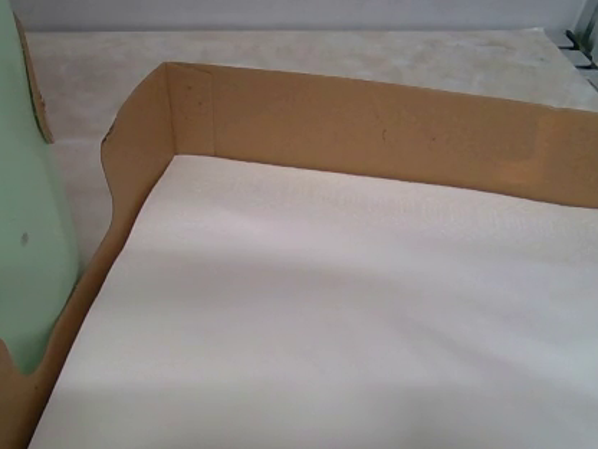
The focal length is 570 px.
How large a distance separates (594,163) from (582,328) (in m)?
0.076

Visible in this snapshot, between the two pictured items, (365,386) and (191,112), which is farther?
(191,112)

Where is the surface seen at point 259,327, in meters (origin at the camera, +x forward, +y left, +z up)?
(0.198, 0.014, -0.036)

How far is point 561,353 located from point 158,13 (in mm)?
362

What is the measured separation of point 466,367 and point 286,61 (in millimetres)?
246

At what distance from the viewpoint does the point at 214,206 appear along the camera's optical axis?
24.3 centimetres

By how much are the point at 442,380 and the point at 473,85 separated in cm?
23.3

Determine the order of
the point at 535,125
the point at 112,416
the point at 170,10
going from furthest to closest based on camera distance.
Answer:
the point at 170,10, the point at 535,125, the point at 112,416

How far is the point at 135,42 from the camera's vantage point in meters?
0.382

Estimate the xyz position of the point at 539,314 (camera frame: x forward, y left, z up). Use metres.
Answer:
(0.215, -0.089, -0.034)

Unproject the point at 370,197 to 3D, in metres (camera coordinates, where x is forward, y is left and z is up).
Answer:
(0.256, -0.031, 0.011)

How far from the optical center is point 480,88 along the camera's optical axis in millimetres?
365

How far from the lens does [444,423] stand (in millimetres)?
178

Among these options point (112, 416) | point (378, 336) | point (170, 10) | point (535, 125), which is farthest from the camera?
point (170, 10)

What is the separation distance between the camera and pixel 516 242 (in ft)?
0.799

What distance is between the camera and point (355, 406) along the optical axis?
18.0 cm

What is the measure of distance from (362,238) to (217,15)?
271mm

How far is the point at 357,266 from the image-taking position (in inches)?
8.85

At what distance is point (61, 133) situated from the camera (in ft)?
0.982

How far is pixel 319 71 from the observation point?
36.7cm

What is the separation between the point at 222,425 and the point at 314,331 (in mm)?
48

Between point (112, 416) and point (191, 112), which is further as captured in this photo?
point (191, 112)

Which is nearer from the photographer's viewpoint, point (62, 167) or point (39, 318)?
point (39, 318)
